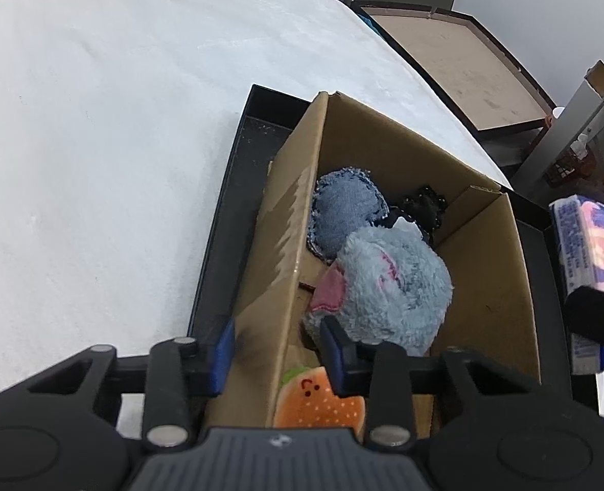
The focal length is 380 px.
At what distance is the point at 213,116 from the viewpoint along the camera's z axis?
1.020 feet

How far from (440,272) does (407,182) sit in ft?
0.24

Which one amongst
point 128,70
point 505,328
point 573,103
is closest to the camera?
point 505,328

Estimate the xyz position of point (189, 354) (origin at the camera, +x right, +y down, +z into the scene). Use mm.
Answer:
(-31, 31, 100)

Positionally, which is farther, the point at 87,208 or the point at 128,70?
the point at 128,70

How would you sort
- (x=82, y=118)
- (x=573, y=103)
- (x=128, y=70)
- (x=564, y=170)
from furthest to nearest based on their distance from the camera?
(x=564, y=170) → (x=573, y=103) → (x=128, y=70) → (x=82, y=118)

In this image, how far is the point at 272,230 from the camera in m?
0.18

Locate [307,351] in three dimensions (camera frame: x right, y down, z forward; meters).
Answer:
(0.003, 0.060, 0.213)

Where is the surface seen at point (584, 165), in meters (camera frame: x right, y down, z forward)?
(0.593, -0.157, 0.618)

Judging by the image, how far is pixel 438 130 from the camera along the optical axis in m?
0.44

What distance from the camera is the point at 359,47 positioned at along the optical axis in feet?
1.61

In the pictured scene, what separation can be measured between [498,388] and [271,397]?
6.8 centimetres

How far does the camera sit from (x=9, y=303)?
16.8cm

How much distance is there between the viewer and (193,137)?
290mm

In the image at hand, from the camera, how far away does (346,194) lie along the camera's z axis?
23.8cm

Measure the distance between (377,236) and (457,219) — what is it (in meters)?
0.09

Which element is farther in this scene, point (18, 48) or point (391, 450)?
point (18, 48)

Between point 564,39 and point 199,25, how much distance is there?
81.2 cm

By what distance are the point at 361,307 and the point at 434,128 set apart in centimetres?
34.3

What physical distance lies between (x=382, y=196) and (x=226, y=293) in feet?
0.41

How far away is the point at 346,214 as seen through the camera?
237 millimetres

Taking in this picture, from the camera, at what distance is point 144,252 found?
0.22 meters

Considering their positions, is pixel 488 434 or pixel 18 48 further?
pixel 18 48
